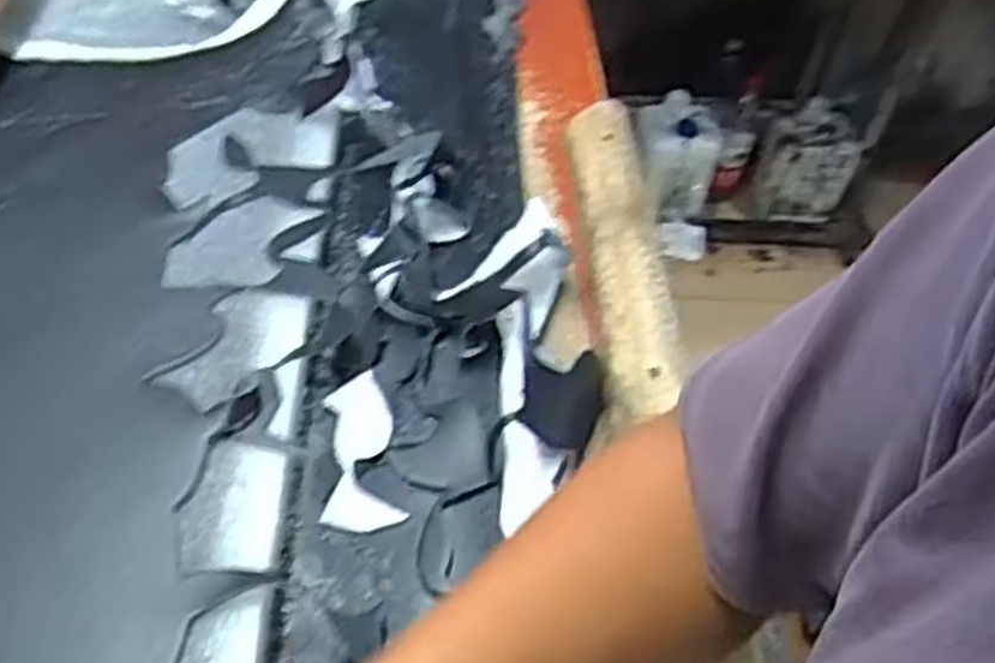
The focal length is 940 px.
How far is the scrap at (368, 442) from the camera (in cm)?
57.4
